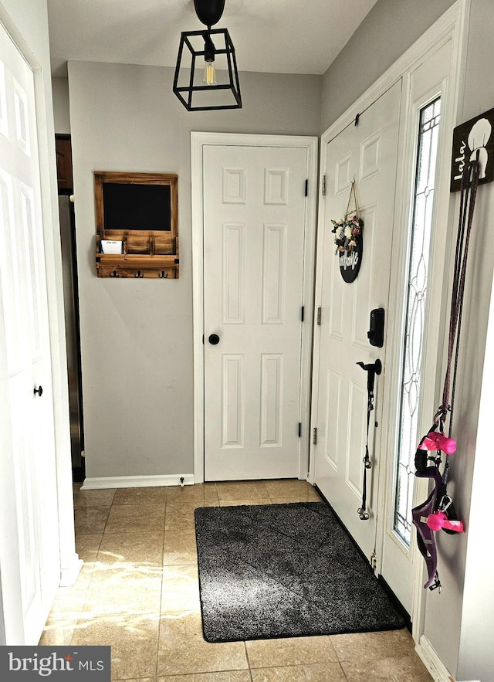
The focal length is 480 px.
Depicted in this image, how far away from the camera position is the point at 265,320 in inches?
124

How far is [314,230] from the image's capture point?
3.09 meters

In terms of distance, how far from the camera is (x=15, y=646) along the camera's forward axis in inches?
55.1

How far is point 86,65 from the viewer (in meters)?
2.81

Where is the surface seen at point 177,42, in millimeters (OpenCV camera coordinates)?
(-373, -1611, 2586)

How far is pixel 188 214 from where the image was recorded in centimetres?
299

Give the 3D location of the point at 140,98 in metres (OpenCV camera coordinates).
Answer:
(-0.64, -1.45, 2.88)

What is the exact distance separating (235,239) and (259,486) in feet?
5.36

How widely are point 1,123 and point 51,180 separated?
49 centimetres

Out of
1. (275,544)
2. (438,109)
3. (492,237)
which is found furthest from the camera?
(275,544)

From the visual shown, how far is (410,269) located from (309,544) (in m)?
1.50

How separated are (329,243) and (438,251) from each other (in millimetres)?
1243

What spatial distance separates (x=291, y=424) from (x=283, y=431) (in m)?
0.07

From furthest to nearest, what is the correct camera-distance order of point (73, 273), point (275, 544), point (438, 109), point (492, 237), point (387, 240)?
point (73, 273), point (275, 544), point (387, 240), point (438, 109), point (492, 237)

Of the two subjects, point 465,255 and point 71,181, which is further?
point 71,181

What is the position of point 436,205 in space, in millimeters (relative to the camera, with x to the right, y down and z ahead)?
(662, -475, 1676)

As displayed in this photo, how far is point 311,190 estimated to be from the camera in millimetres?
3045

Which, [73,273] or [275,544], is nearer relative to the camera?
[275,544]

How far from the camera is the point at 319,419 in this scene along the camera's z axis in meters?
3.12

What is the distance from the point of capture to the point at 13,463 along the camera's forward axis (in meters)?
1.48

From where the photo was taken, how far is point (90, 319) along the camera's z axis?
3012 mm

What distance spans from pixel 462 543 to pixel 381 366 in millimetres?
830

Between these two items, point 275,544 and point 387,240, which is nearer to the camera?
point 387,240
